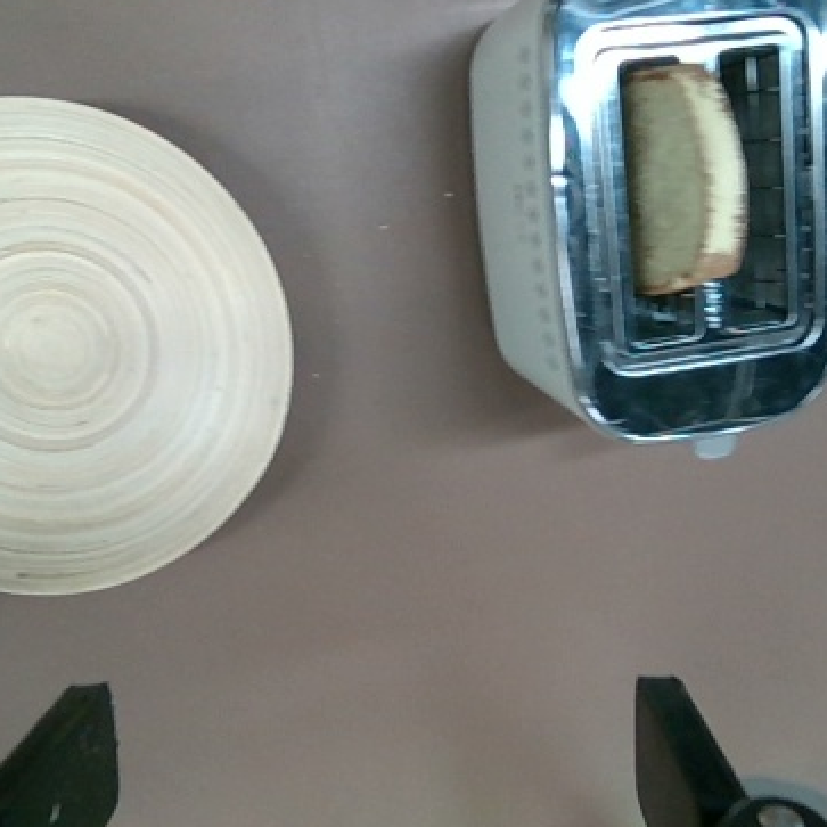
### Given the plate at (x=28, y=347) and the speckled bread slice at (x=682, y=133), return the one closer to the camera.
speckled bread slice

### Give the depth of the toaster at (x=707, y=361) relative to the camera. (Unit: m) Number only.
0.451

### how long is the speckled bread slice at (x=682, y=133) actually, not in the image
(Unit: m) Number only.
0.102

